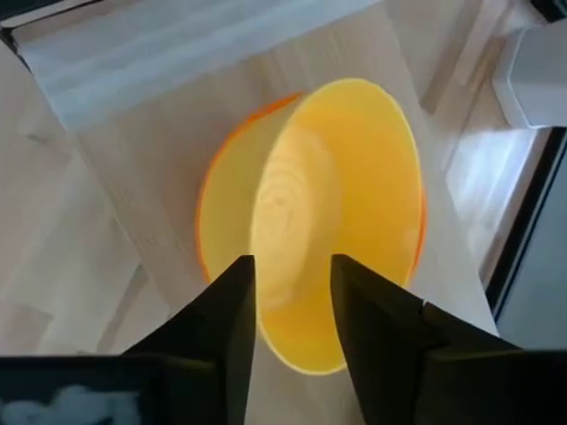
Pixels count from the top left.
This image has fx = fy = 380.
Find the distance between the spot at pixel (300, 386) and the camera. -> 233mm
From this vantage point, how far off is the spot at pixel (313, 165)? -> 201mm
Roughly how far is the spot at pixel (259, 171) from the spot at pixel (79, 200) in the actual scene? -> 232mm
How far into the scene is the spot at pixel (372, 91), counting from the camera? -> 161mm
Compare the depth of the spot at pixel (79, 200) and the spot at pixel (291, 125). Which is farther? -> The spot at pixel (79, 200)
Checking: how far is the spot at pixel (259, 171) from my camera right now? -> 137mm
